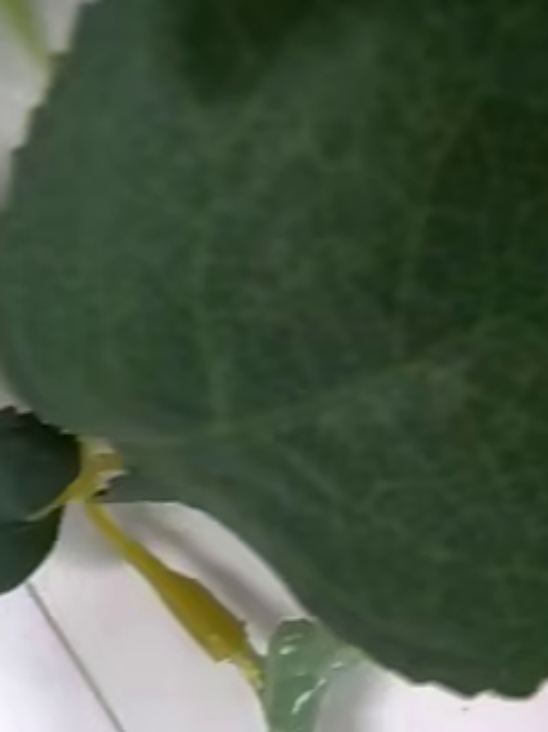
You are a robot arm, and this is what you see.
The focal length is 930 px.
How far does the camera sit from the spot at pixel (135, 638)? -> Roughly 0.101 meters.
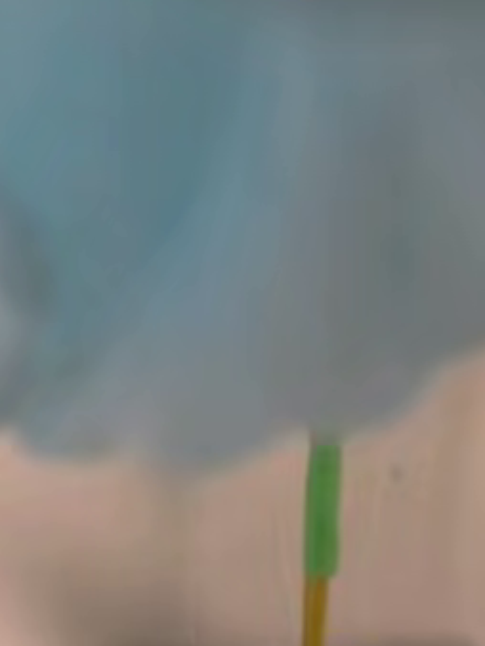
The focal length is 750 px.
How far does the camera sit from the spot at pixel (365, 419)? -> Roughly 0.102 meters.
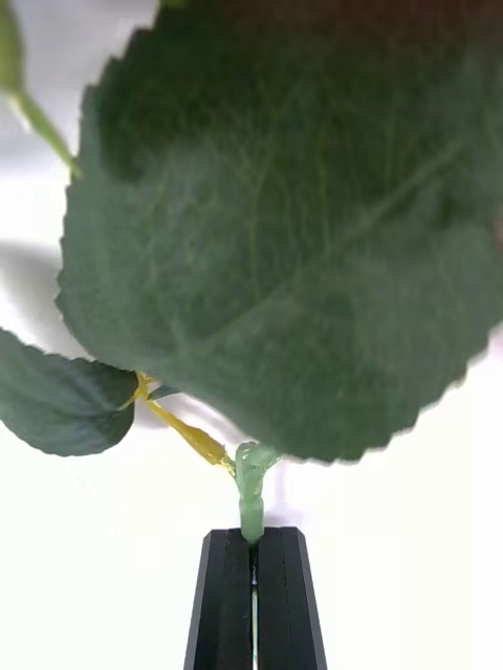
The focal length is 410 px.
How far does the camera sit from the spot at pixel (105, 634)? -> Roughly 0.150 meters.
